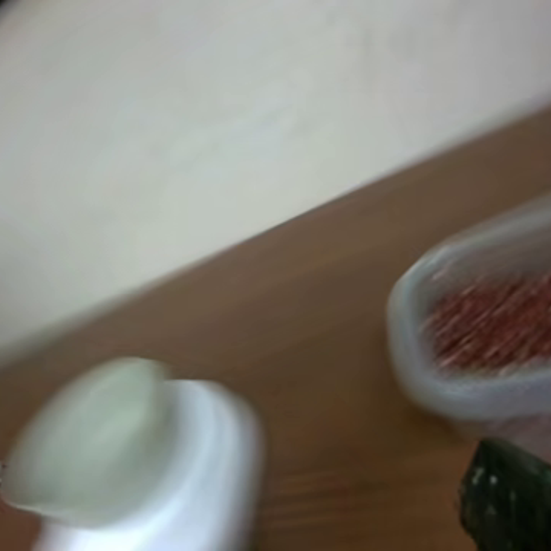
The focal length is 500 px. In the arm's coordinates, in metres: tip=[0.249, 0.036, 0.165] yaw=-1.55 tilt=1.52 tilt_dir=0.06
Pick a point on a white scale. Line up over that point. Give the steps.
White scale: pixel (147, 458)
Going straight down, the gripper lands: below the image
Error right in the image ~ -0.134 m
Error up in the image ~ 0.140 m
Image right, in the arm's axes = (cos(yaw), sin(yaw)) = (cos(-1.55), sin(-1.55)) = (0.021, -1.000)
Image up, in the arm's axes = (-sin(yaw), cos(yaw)) = (1.000, 0.021)
Move = error right * image right + error up * image up = -0.134 * (0.021, -1.000) + 0.140 * (1.000, 0.021) = (0.137, 0.137) m
New position = tip + move = (0.249, 0.036) + (0.137, 0.137) = (0.386, 0.173) m
Distance to move = sqrt(0.137**2 + 0.137**2) = 0.194 m
Lined up already (within 0.02 m)? 0.194 >= 0.02, so no
